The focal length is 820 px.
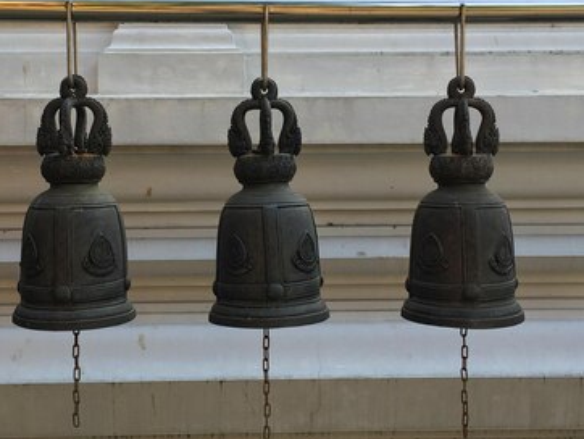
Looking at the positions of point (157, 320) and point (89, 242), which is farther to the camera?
point (157, 320)

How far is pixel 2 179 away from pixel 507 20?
4.85ft

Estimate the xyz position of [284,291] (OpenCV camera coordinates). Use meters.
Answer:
(-0.02, 0.15, 1.73)

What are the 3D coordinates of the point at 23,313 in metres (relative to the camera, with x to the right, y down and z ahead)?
(-0.56, 0.20, 1.72)

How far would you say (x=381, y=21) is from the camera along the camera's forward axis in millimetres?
1911

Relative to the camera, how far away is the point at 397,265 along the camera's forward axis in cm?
248

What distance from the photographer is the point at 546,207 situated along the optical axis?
99.5 inches

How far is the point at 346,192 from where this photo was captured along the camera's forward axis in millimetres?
2470

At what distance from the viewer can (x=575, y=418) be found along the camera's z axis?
2.46 m

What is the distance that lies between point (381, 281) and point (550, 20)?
93 cm

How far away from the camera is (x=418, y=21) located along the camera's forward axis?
191cm

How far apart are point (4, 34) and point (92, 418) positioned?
3.94ft

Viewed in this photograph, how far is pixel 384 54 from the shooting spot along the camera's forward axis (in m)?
2.53

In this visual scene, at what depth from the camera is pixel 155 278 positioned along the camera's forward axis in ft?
8.05

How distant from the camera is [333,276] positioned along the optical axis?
2486mm

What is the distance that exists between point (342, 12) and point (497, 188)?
0.88m

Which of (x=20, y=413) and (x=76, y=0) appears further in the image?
(x=20, y=413)

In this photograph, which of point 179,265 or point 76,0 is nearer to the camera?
point 76,0

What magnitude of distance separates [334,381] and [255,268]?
79 cm

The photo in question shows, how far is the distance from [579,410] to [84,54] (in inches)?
71.7

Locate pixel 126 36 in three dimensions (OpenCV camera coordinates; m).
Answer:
(-0.50, -0.56, 2.48)
